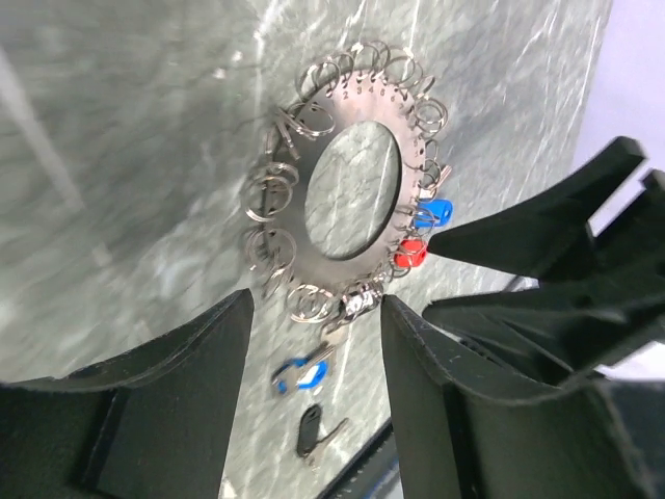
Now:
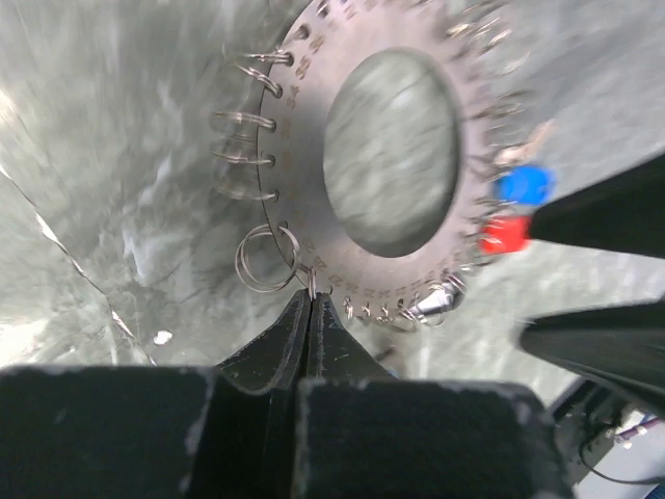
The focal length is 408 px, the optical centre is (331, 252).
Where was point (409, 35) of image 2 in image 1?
[371, 113]
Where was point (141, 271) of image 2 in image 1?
[166, 288]
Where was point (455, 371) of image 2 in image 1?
[364, 359]
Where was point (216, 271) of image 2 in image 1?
[219, 286]
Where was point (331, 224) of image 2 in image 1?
[303, 249]
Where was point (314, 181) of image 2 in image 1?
[296, 217]
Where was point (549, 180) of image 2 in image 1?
[442, 214]
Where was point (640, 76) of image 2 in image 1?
[501, 144]
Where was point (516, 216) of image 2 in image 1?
[420, 241]
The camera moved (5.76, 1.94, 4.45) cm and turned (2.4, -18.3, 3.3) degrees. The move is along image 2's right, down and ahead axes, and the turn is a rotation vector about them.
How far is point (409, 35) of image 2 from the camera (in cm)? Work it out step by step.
In image 1: (371, 113)
Lens distortion: small
Without the rotation = (371, 113) rotated by (-2.4, 18.3, -3.3) degrees = (502, 115)
Parallax in x = 502 - 409 = 93 px
Pixels from centre = 502 - 331 = 171 px
Depth = (focal length · move right - pixels from centre · move ahead) / parallax = (408 · 5.76 - 171 · 4.45) / 93 = (2350.08 - 760.95) / 93 = 1589.13 / 93 = 17.1 cm
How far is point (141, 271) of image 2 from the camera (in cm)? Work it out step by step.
In image 1: (166, 288)
Lens distortion: small
Without the rotation = (166, 288) rotated by (-2.4, 18.3, -3.3) degrees = (307, 307)
Parallax in x = 307 - 141 = 166 px
Pixels from centre = 307 - 331 = -24 px
Depth = (focal length · move right - pixels from centre · move ahead) / parallax = (408 · 5.76 - (-24) · 4.45) / 166 = (2350.08 - (-106.8)) / 166 = 2456.88 / 166 = 14.8 cm
